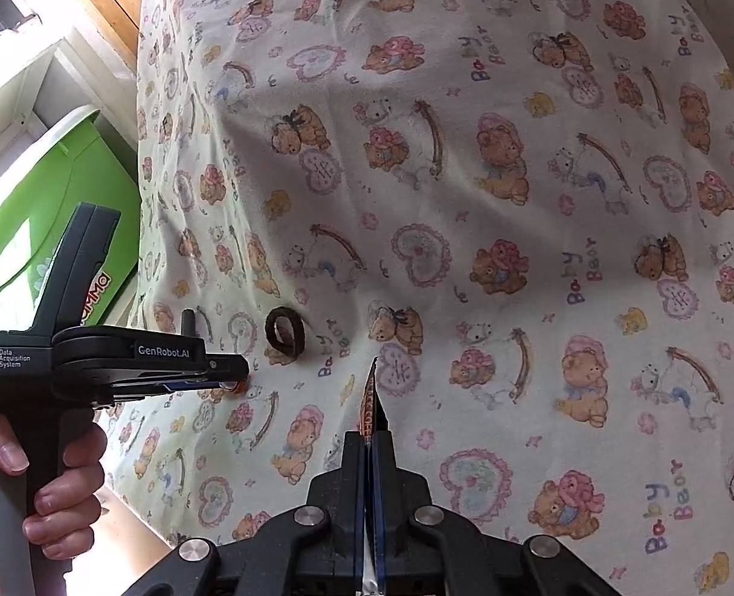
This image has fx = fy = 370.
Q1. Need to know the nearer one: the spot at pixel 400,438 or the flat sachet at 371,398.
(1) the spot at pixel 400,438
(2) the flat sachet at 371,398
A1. 2

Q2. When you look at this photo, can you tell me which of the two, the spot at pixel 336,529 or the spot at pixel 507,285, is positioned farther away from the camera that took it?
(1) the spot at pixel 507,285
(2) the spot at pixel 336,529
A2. 1

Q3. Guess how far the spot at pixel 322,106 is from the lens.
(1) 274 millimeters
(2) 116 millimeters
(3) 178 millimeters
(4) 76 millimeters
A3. 3

